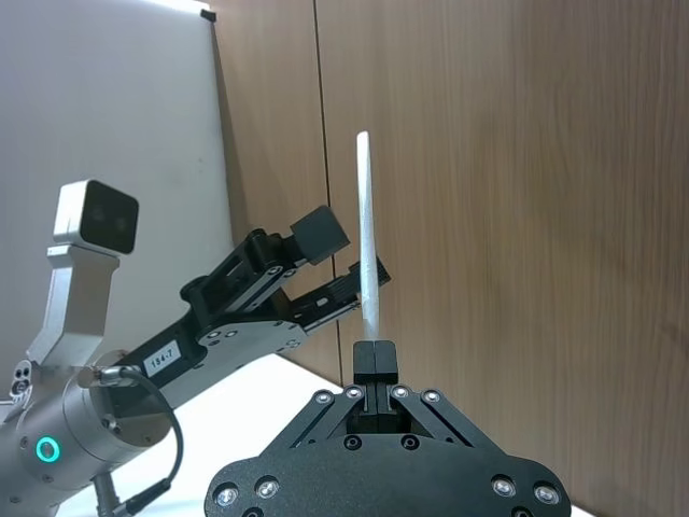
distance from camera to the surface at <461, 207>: 17.1 inches
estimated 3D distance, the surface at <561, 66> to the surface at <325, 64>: 13.0 inches
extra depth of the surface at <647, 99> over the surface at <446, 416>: 6.7 inches
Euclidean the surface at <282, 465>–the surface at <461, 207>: 14.8 inches
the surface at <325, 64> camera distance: 22.7 inches
